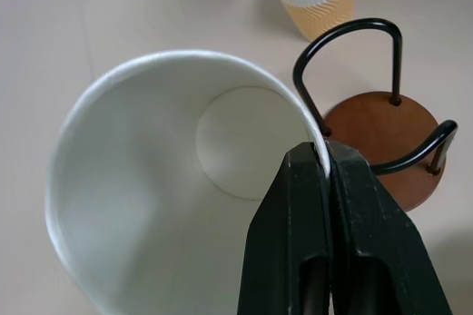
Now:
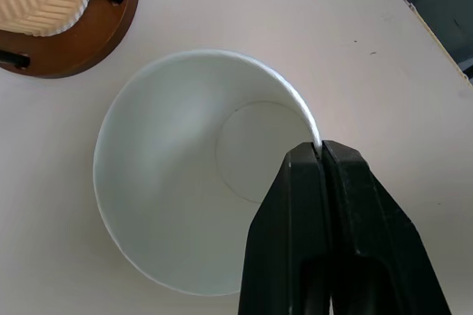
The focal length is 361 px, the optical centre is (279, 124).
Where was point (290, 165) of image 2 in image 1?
on the gripper
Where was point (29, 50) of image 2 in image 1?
hidden
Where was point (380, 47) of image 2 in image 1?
out of view
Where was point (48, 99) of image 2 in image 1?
hidden
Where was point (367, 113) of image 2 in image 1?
out of view
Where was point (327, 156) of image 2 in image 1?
on the gripper
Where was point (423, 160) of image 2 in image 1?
out of view
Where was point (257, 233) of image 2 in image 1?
on the gripper
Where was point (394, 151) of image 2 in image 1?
out of view
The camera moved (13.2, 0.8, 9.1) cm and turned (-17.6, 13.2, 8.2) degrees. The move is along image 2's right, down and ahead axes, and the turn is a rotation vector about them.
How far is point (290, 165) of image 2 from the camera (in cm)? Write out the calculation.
Match in image 1: it moves with the camera, so can't triangulate
Estimated depth ≈ 7.6 cm
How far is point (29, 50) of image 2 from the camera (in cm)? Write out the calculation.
Match in image 1: hidden, so can't triangulate
Estimated depth ≈ 20.8 cm
